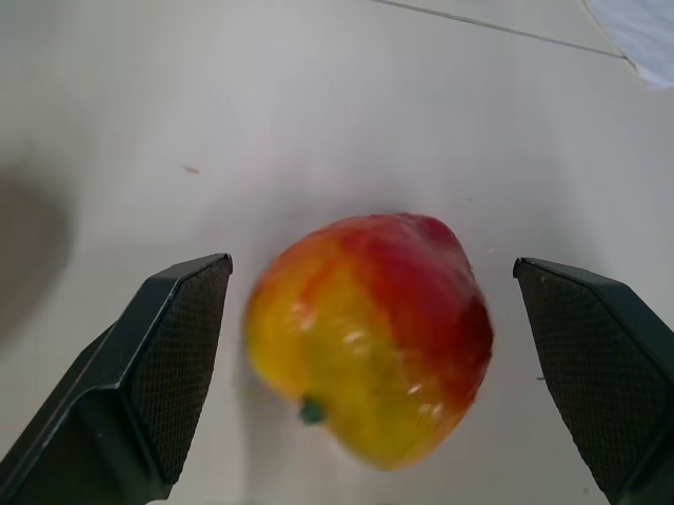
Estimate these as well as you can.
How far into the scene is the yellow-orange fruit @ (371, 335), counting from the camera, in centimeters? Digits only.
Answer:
8
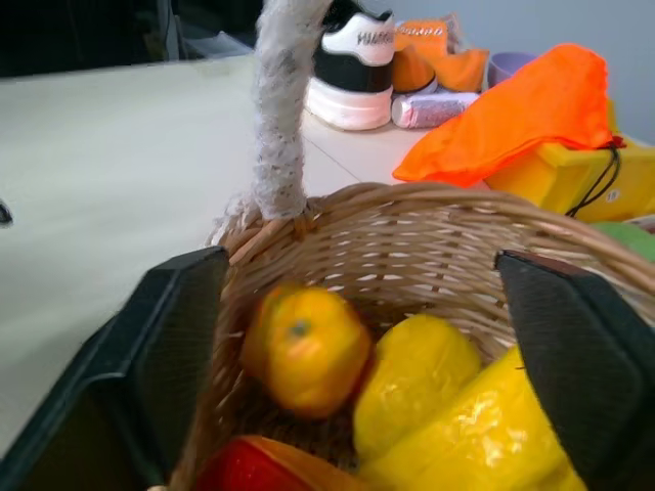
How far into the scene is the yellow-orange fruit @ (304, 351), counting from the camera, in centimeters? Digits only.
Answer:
16
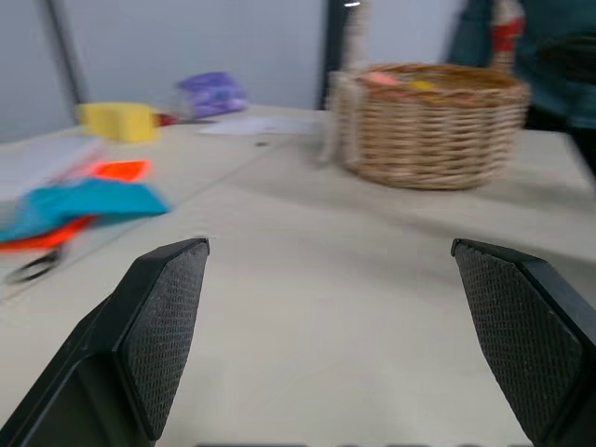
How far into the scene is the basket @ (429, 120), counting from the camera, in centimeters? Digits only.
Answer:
36
